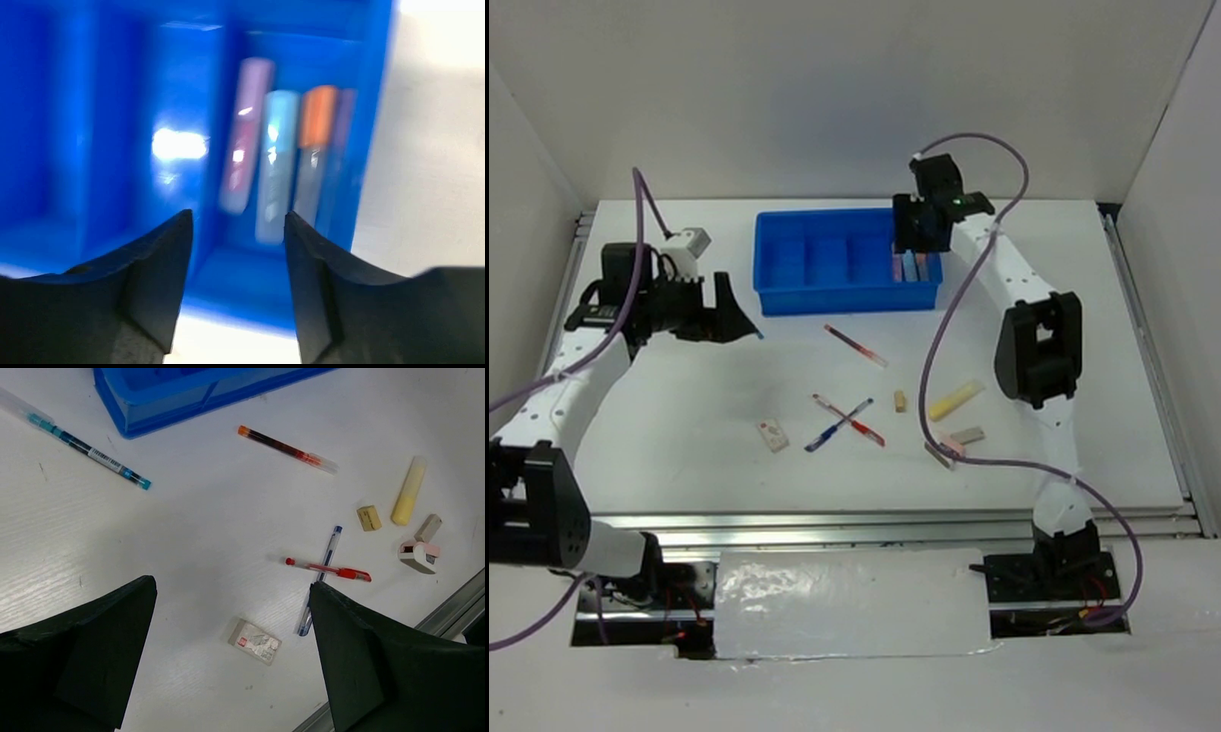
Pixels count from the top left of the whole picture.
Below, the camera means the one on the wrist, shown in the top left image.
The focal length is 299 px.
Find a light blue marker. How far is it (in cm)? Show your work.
Position in the image: (276, 163)
Opposite edges: (271, 244), (284, 90)
Size in the image = sqrt((284 - 271)^2 + (244 - 90)^2) = 155 px
True size ≈ 11.8 cm
Distance from the camera = focal length * true size / size in the image = 299 * 11.8 / 155 = 22.8 cm
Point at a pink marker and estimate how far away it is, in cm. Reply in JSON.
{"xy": [244, 136], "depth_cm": 21.8}
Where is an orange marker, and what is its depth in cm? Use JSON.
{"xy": [314, 144], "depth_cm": 21.0}
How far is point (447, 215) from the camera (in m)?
0.228
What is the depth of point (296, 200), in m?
0.222
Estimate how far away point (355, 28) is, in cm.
18.8
